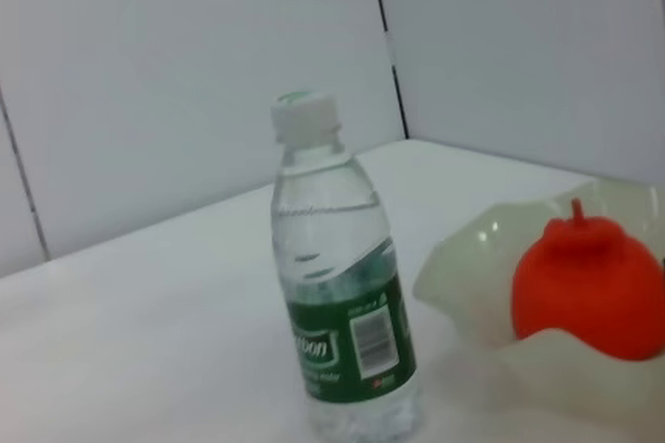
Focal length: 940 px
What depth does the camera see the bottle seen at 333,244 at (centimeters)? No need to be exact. The depth is 45 centimetres.
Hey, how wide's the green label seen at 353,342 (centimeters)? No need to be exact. That'd be about 6 centimetres.
